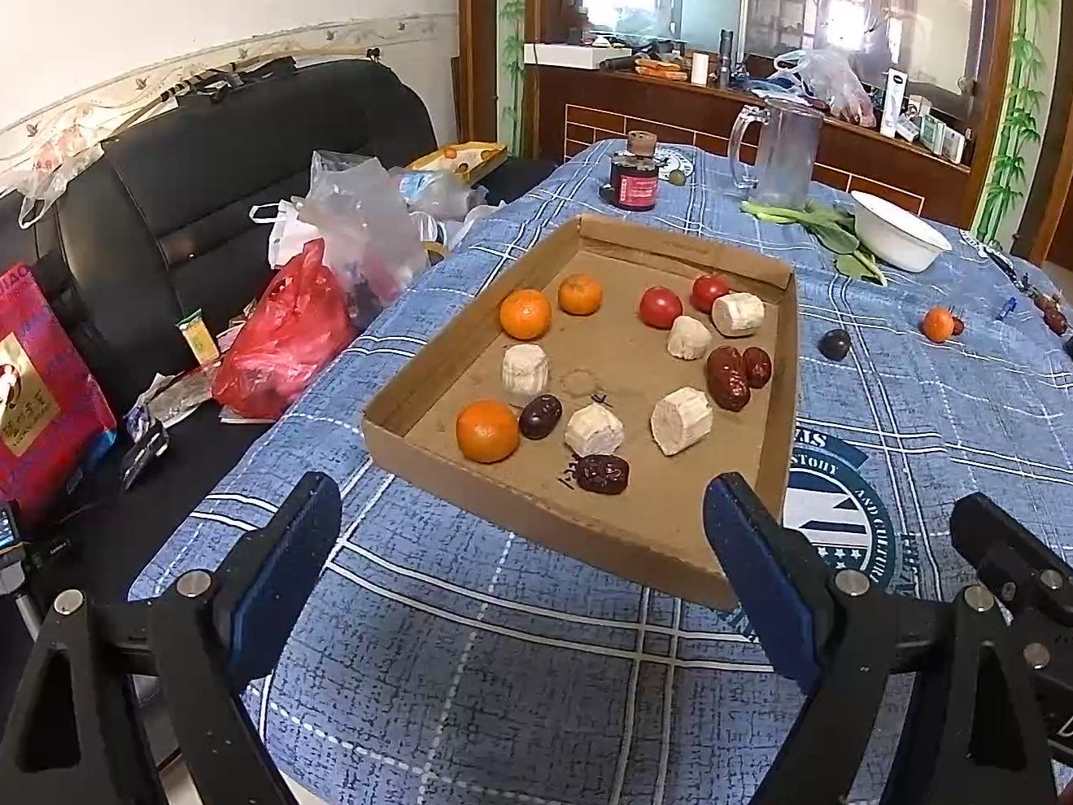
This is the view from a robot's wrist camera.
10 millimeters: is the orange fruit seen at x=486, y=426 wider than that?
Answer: yes
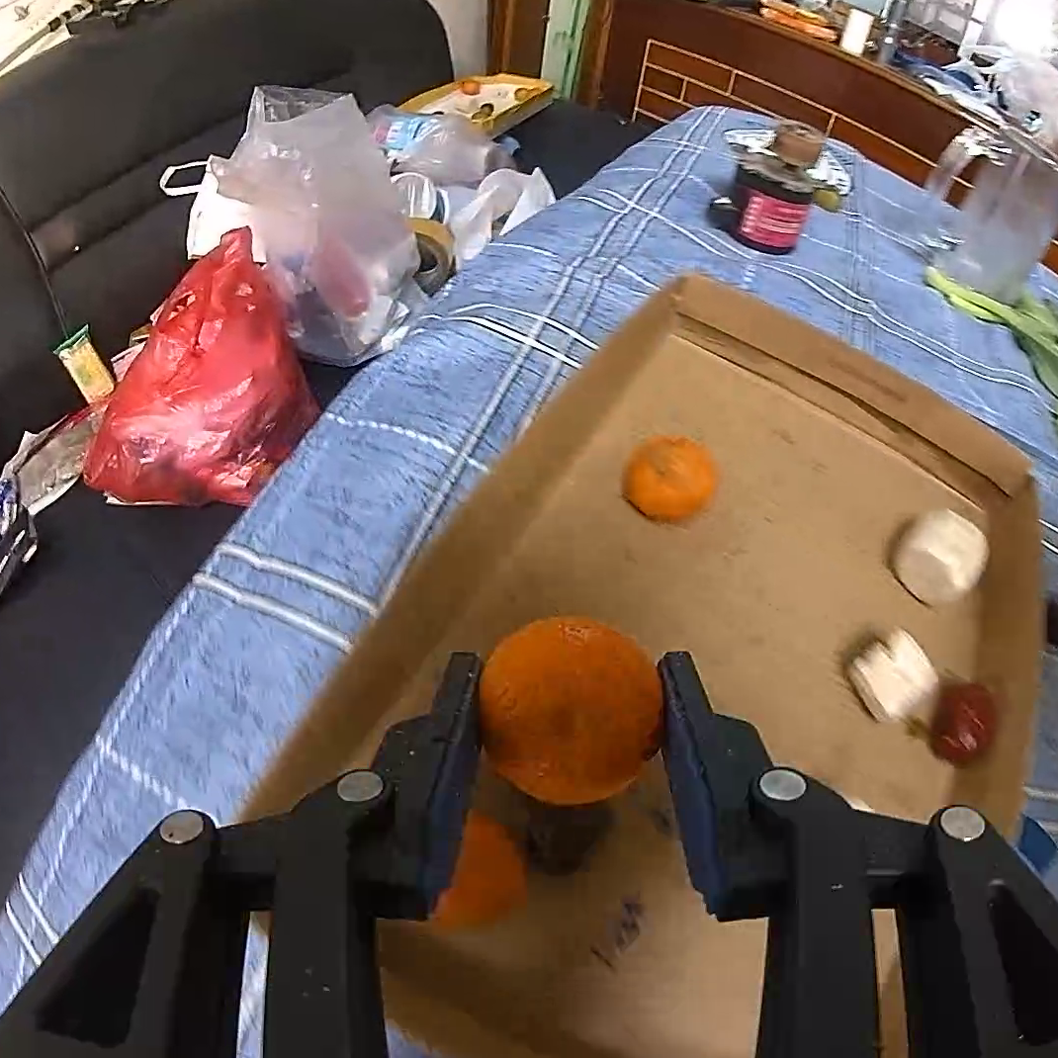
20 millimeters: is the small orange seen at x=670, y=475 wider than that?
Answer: yes
